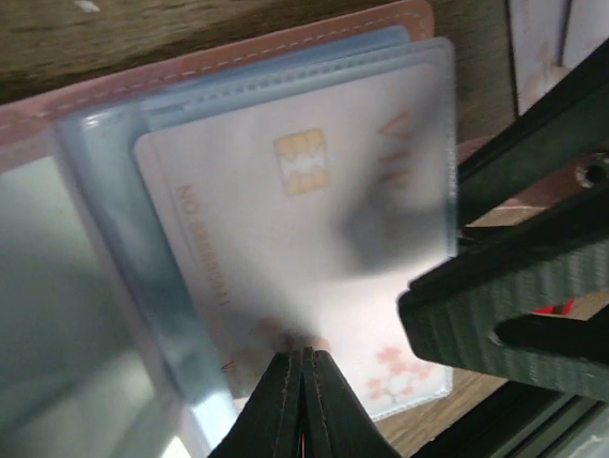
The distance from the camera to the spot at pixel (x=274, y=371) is 8.0 centimetres.
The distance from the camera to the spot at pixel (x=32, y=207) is 6.5 centimetres.
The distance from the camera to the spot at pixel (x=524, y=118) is 8.4 centimetres.
